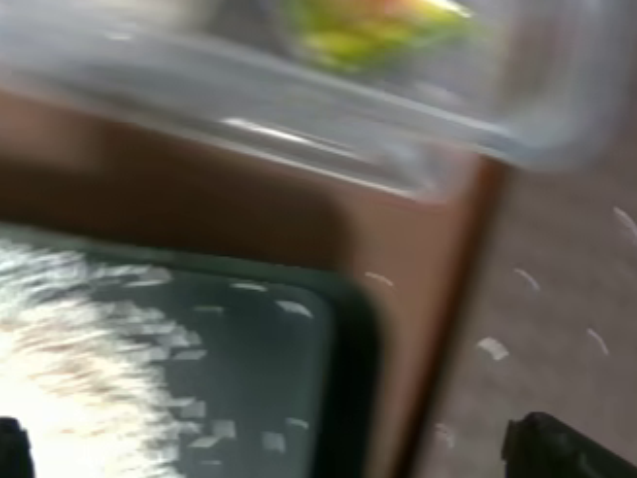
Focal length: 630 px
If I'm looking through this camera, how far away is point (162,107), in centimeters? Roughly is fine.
Point (162,107) sits about 23 cm away.
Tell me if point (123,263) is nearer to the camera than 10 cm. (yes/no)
No
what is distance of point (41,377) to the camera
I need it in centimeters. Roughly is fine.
22 cm.
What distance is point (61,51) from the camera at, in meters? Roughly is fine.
Its depth is about 0.22 m.
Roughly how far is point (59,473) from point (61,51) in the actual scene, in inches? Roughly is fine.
My estimate is 6 in.
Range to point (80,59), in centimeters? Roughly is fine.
The camera is 22 cm from point (80,59).
